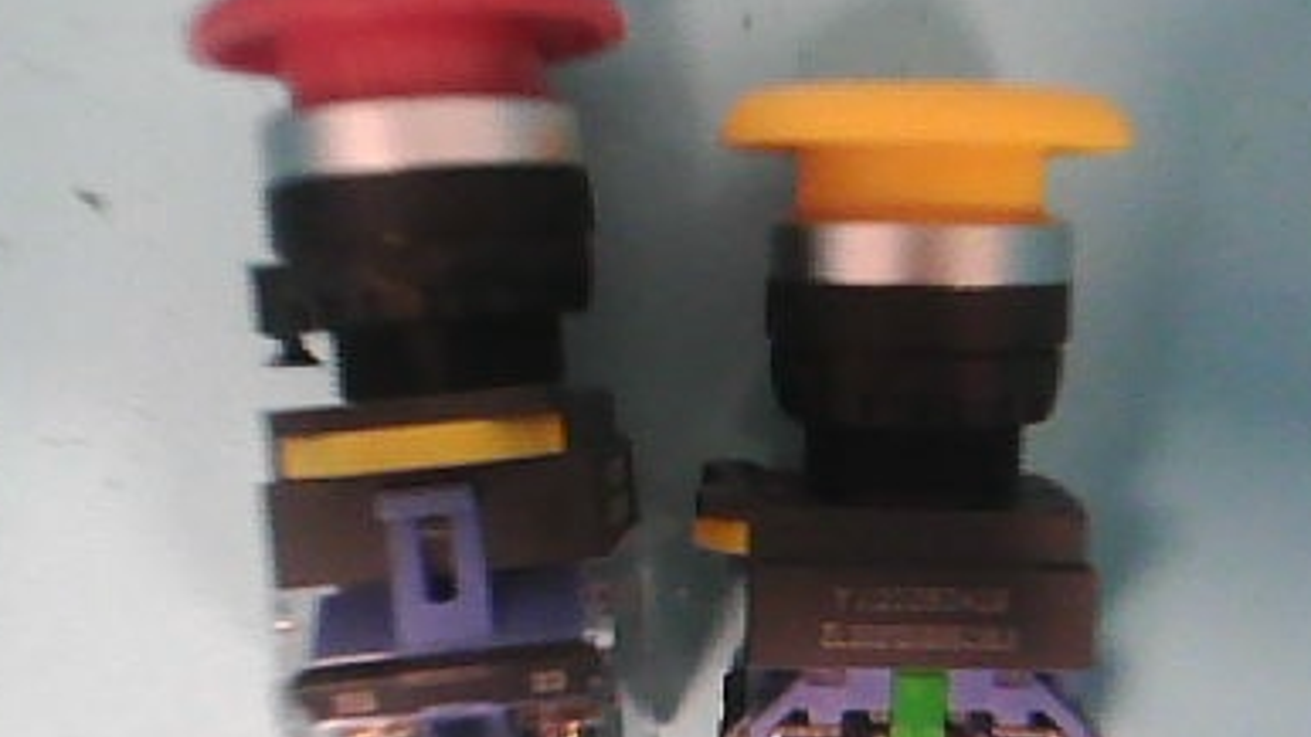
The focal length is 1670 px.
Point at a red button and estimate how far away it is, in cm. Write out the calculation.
Location: (402, 22)
Edges: (191, 39), (621, 15)
Size in the image = √((621 - 191)² + (39 - 15)²) = 431 px
True size ≈ 3.9 cm
Distance from the camera = focal length · true size / size in the image = 1670 · 3.9 / 431 = 15.1 cm
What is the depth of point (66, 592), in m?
0.18
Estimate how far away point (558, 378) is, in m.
0.16
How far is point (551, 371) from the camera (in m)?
0.16
